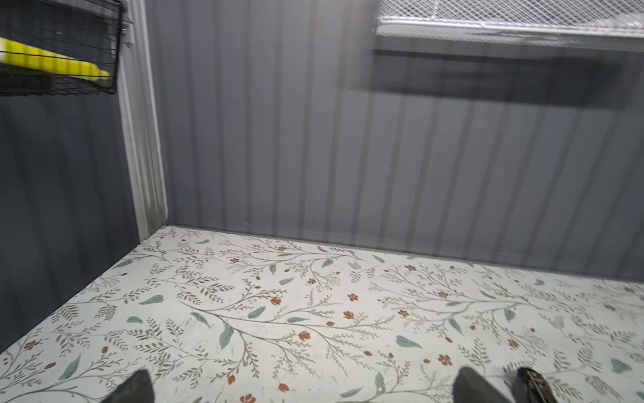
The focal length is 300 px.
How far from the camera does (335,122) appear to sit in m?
0.573

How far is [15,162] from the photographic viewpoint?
36.4 cm

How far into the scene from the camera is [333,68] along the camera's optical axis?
1.782 ft

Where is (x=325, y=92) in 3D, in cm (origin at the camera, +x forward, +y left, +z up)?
(55.7, -0.5, 18.4)

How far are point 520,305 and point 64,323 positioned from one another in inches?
25.33

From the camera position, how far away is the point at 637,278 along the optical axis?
0.622 m

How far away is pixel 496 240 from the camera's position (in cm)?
62.2

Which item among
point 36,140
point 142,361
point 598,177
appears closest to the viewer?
point 142,361

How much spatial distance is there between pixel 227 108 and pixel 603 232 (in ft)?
2.433

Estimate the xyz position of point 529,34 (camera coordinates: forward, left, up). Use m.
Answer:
(0.403, -0.257, 0.194)

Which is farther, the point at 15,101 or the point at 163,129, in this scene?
the point at 163,129

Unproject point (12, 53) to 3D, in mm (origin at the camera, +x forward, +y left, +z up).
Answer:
(210, 226, 101)

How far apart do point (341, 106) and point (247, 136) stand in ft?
0.626

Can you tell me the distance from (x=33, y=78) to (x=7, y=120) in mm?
196

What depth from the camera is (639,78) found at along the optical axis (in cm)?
51.5

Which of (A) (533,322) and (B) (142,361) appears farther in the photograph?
(A) (533,322)

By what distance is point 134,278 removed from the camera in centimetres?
45.1

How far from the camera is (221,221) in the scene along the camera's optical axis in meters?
0.660

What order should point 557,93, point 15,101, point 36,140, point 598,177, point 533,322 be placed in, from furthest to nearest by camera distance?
1. point 598,177
2. point 557,93
3. point 533,322
4. point 36,140
5. point 15,101

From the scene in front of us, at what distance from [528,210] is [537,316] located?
0.677 ft

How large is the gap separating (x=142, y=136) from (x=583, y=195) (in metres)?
0.837

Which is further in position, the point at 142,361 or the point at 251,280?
the point at 251,280

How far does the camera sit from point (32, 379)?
28.7 cm
